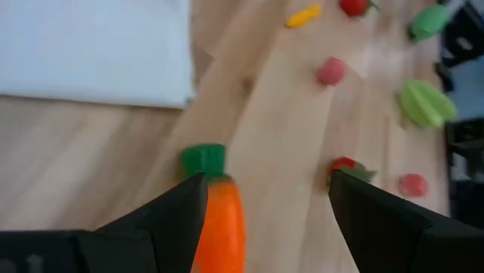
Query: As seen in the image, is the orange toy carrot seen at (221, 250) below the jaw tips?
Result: Yes.
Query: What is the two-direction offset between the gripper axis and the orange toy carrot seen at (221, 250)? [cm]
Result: You'd move 2.4cm left and 6.0cm down.
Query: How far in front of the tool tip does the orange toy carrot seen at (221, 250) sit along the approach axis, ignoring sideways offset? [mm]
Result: Around 21mm forward.
